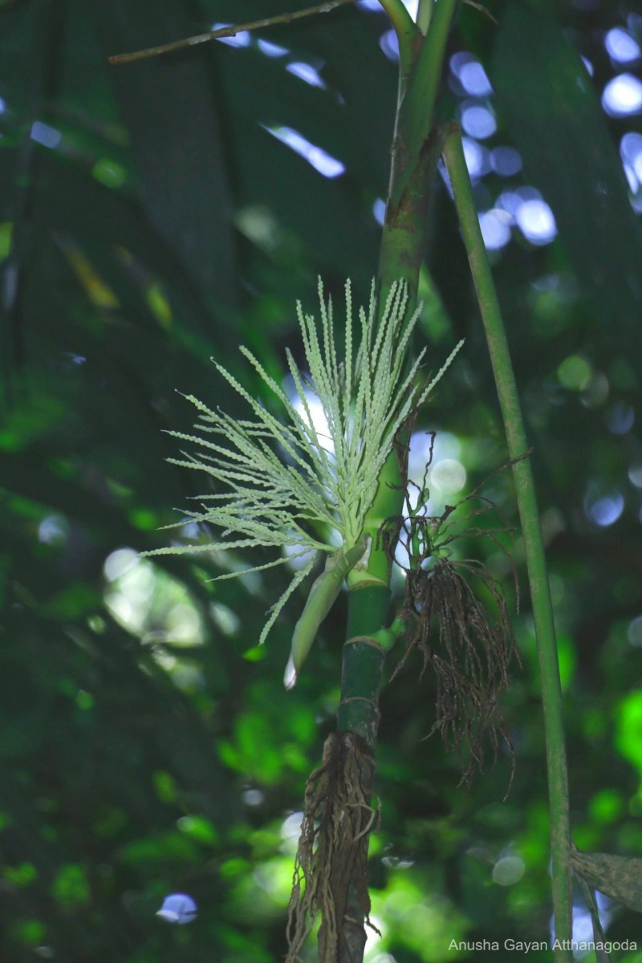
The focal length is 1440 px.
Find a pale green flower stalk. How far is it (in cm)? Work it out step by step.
Pixel: (310, 456)
Endpoints: (261, 644), (396, 282)
Size in pixels = √((396 − 261)² + (644 − 282)²) = 386 px
Physical size ≈ 27.0 cm
Depth = focal length × physical size / size in pixels = 1440 × 27.0 / 386 = 100.7 cm
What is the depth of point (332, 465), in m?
1.018
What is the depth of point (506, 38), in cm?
129.0
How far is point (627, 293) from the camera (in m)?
1.186
